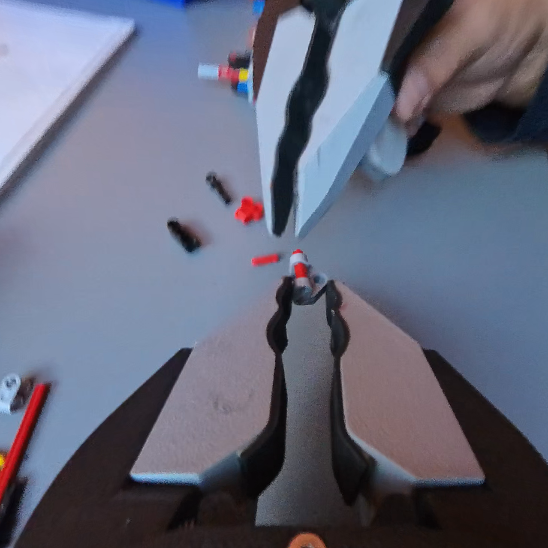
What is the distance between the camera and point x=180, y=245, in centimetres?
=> 21.8cm
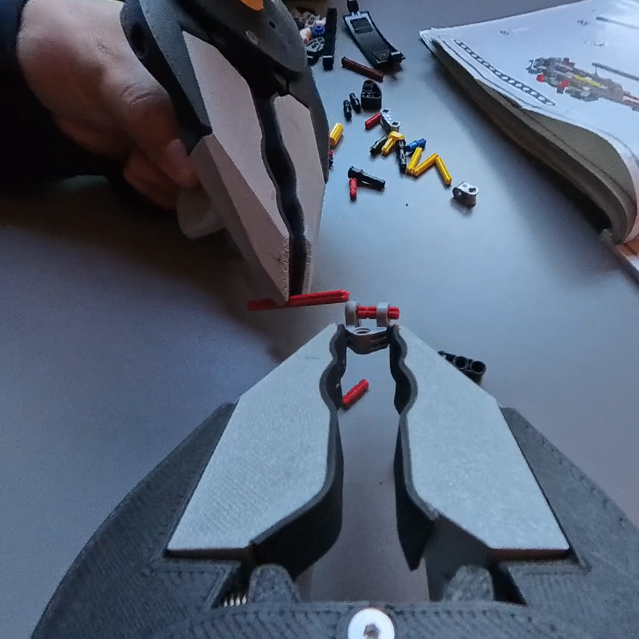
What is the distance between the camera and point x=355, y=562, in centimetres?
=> 13.8cm
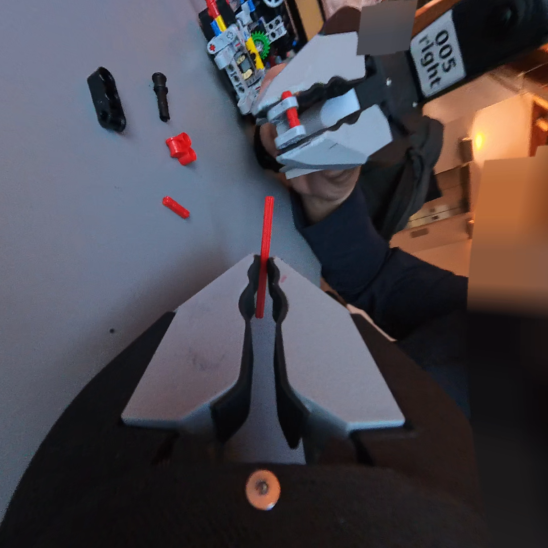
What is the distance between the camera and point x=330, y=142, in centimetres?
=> 15.0cm
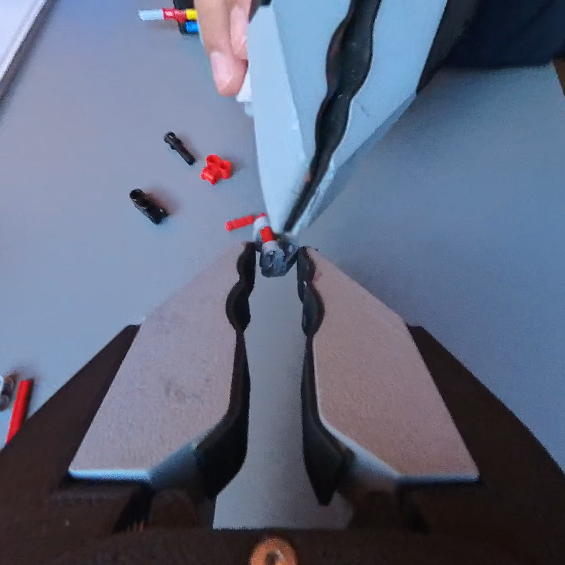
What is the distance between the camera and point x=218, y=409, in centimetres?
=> 7.4cm
